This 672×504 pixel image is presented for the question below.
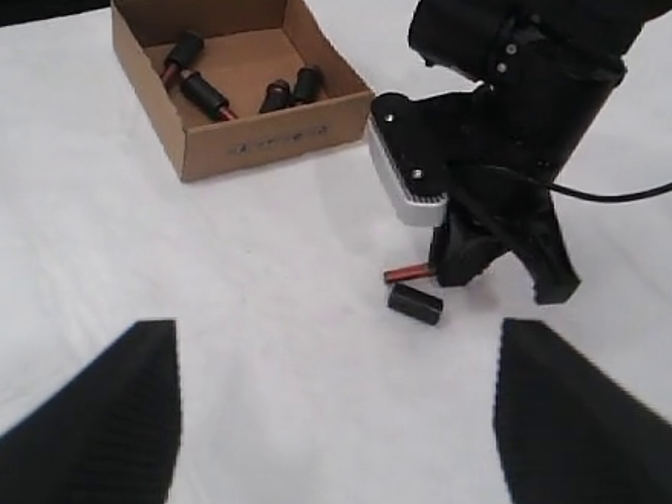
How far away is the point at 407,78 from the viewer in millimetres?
646

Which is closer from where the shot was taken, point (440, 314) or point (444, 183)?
point (444, 183)

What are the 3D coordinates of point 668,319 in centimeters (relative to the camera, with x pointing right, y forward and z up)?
(23.3, 54.2, -4.6)

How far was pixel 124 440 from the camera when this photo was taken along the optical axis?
84 mm

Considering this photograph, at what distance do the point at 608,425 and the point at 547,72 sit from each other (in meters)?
0.299

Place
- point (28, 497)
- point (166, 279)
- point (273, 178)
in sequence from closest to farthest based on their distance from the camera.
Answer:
point (28, 497) → point (166, 279) → point (273, 178)

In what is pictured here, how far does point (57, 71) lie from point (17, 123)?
60mm

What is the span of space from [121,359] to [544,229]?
31.3 cm

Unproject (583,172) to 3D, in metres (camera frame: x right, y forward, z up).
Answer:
(0.203, 0.619, 0.065)

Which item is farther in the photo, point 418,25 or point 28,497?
point 418,25

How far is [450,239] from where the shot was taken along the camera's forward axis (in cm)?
41.5

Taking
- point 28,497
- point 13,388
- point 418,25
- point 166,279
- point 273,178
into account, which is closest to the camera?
point 28,497

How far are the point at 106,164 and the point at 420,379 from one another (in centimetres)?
25.9

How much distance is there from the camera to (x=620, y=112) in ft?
2.218

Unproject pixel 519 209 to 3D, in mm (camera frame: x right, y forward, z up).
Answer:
(94, 387, 22)

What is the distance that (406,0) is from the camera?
28.04 inches

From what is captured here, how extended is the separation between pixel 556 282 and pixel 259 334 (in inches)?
7.25

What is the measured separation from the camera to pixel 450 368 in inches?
19.19

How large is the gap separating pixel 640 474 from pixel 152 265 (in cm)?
43.7

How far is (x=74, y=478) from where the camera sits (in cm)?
7.8

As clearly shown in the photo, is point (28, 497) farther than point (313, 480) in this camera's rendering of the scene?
No

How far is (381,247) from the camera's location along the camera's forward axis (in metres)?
0.533

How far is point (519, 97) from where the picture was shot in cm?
37.2
